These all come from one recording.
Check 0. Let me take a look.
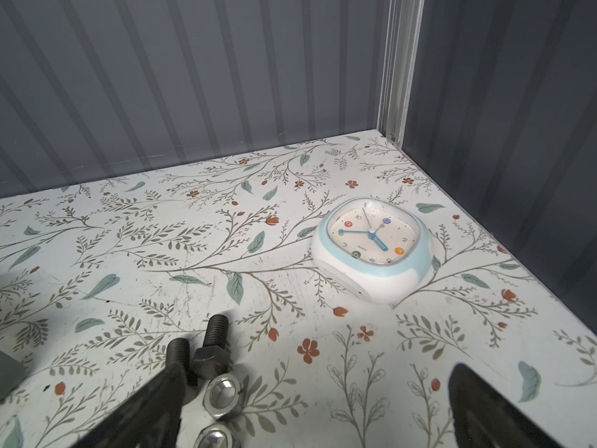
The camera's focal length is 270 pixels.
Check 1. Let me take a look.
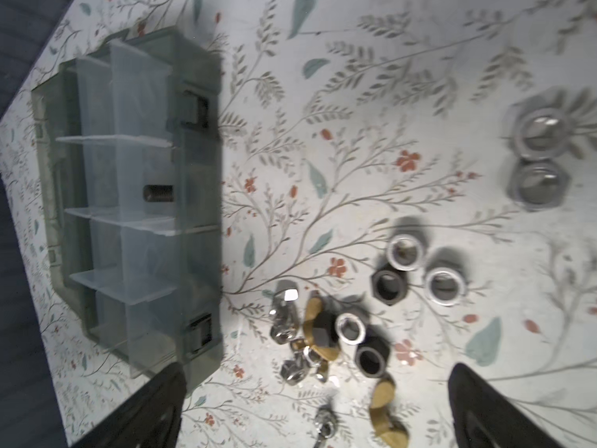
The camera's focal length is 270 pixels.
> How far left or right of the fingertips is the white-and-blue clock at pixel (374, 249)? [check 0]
2.0 inches right, roughly.
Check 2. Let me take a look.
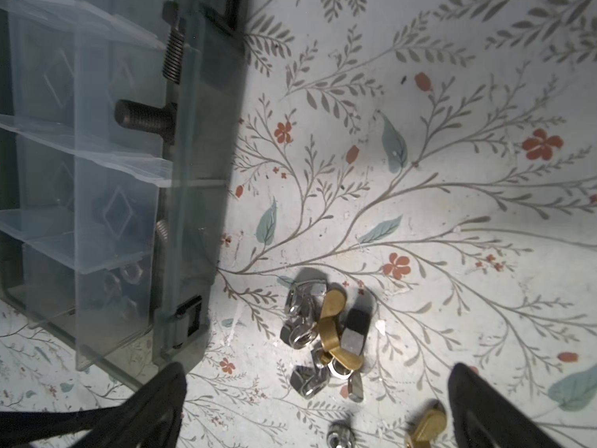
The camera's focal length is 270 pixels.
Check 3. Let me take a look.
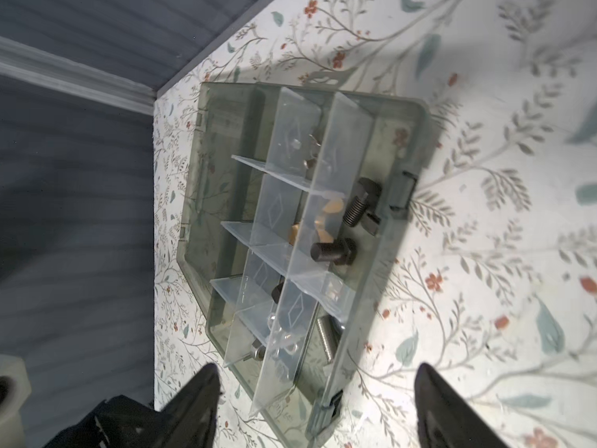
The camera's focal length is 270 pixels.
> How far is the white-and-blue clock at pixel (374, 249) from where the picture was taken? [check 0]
Looks like 8.9 inches.
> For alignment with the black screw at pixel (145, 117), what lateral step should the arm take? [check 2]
4.1 inches left, more or less.
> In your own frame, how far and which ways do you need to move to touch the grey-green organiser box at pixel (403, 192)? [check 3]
Head 2.4 inches right, 1.0 inches up and 4.2 inches forward.
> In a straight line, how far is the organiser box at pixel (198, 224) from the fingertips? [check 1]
About 7.3 inches straight-line.
